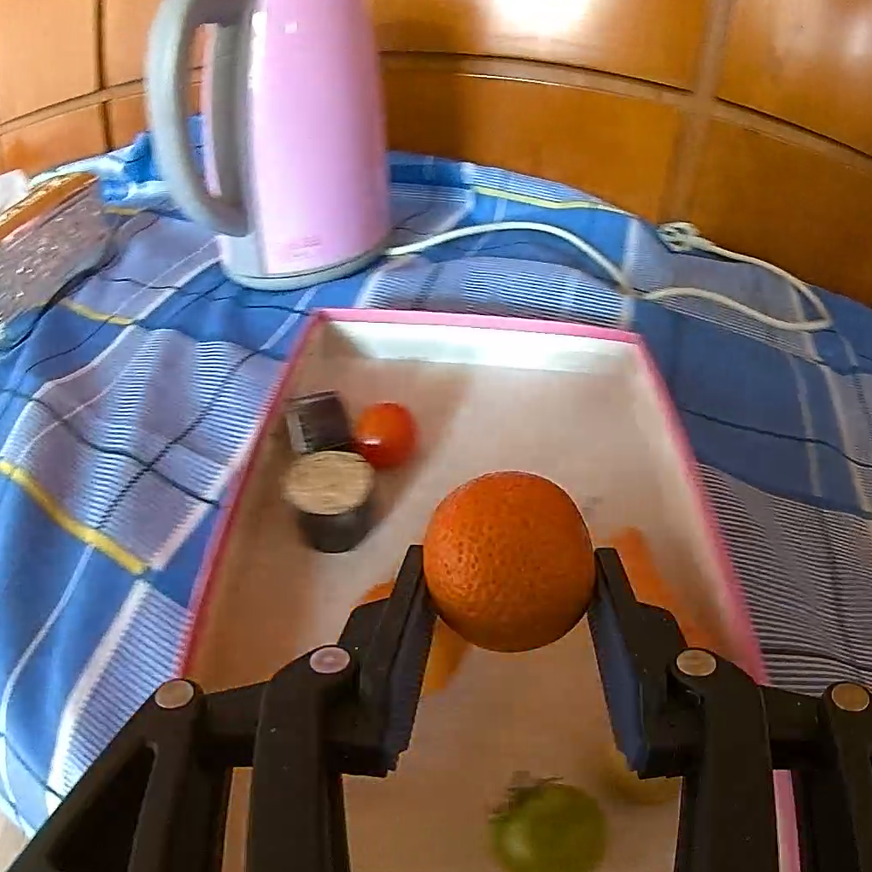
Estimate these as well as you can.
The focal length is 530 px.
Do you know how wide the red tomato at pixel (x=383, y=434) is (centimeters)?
2.8 cm
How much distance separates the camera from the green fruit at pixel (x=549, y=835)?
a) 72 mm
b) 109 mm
b
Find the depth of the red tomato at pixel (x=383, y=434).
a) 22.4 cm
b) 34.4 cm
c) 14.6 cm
a
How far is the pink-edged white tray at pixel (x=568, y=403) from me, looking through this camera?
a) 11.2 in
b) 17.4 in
a
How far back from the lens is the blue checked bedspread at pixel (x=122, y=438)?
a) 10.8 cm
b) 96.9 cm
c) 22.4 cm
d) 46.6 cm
c
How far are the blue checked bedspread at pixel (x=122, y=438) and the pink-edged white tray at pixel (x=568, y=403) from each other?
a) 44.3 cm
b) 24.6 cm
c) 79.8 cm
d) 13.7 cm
b
